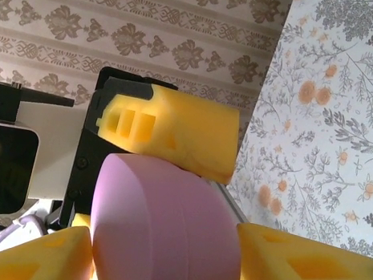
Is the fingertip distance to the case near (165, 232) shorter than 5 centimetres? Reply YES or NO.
YES

